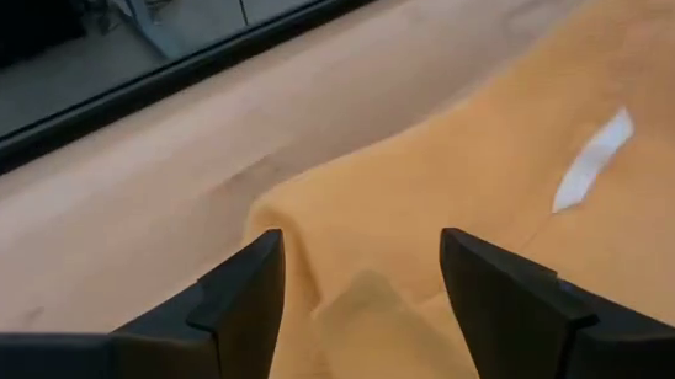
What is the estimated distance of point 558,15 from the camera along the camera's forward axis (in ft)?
1.375

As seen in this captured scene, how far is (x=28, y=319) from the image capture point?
0.694ft

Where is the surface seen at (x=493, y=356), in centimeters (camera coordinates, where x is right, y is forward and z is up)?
(3.1, 8.1, -3.3)

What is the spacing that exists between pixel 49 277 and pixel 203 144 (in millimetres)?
130

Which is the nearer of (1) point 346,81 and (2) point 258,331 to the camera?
(2) point 258,331

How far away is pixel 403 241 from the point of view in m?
0.215

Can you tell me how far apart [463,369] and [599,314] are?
140 millimetres

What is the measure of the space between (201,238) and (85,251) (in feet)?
0.233

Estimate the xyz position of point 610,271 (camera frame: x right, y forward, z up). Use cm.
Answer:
(14.4, 21.6, -4.3)

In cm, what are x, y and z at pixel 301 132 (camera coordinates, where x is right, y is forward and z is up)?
(-2.8, 30.6, 4.4)

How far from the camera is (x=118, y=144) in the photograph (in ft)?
0.977

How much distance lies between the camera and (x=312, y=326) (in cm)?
19.6

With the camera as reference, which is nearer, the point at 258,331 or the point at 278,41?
the point at 258,331

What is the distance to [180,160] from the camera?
0.943ft

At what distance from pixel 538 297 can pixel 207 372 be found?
54 mm

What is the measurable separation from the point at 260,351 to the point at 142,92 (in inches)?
11.75

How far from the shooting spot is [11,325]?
209 millimetres

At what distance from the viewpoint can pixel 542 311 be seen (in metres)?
0.065

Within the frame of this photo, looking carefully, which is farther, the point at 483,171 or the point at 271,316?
the point at 483,171

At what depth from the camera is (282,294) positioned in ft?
0.331

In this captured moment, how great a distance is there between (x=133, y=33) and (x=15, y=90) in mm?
633

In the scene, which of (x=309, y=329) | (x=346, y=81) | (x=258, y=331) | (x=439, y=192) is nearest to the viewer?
(x=258, y=331)

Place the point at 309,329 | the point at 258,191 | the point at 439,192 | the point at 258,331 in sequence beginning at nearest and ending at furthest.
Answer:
the point at 258,331
the point at 309,329
the point at 439,192
the point at 258,191
